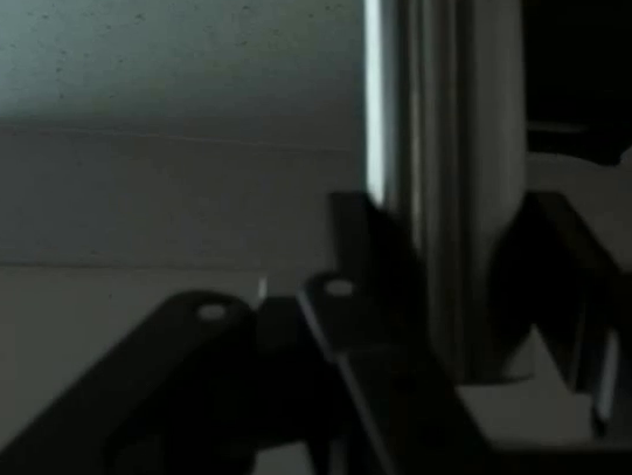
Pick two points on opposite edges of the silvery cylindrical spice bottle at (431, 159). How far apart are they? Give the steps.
Actual size ≈ 2.9 cm
Endpoints: (365, 160), (525, 159)
Apparent size = √((525 - 365)² + (160 - 159)²) = 160 px
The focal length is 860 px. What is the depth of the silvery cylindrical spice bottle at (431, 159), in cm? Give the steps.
Distance from the camera = focal length · actual size / apparent size = 860 · 2.9 / 160 = 15.6 cm
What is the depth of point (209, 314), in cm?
11.7
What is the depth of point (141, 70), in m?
0.582
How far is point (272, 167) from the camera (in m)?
0.682
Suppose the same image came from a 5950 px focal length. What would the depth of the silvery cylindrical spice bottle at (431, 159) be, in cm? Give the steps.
Distance from the camera = focal length · actual size / apparent size = 5950 · 2.9 / 160 = 107.8 cm
